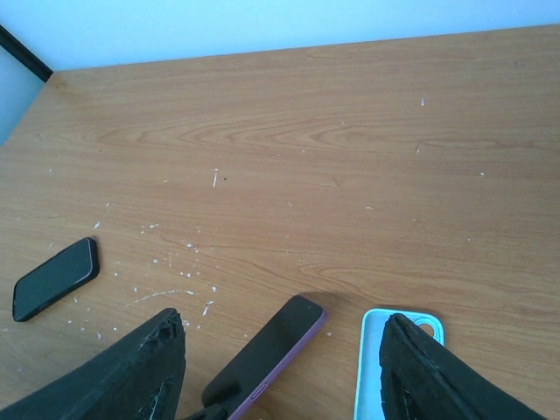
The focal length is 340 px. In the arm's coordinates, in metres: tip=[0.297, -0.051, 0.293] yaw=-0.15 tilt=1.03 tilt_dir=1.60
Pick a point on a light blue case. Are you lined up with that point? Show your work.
Light blue case: pixel (366, 387)
Going straight down, the gripper lands at: (372, 381)
Gap right in the image ≈ -0.007 m
Gap up in the image ≈ -0.006 m
Image right, in the arm's axes = (cos(yaw), sin(yaw)) = (cos(-0.15), sin(-0.15)) = (0.989, -0.149)
Image up, in the arm's axes = (-sin(yaw), cos(yaw)) = (0.149, 0.989)
Move = gap right * image right + gap up * image up = -0.007 * (0.989, -0.149) + (-0.006) * (0.149, 0.989) = (-0.008, -0.005) m
New position = tip + move = (0.297, -0.051) + (-0.008, -0.005) = (0.289, -0.056) m
Length of the move = sqrt((-0.008)^2 + (-0.005)^2) = 0.009 m
Lined up (within 0.02 m)? 0.009 < 0.02, so yes
